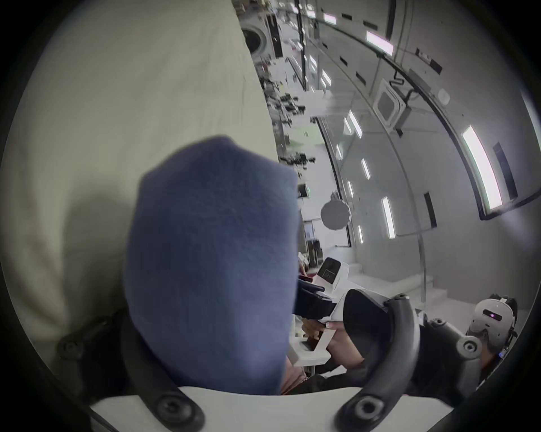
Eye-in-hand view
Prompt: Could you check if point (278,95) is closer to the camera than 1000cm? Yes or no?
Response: Yes.

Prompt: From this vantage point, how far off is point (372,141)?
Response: 610.7cm.

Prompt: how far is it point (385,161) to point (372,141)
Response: 139.3cm.

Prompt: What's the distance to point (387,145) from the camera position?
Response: 512.4cm.

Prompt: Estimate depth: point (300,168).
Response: 487.5cm.

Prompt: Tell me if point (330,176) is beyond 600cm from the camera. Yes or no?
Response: Yes.

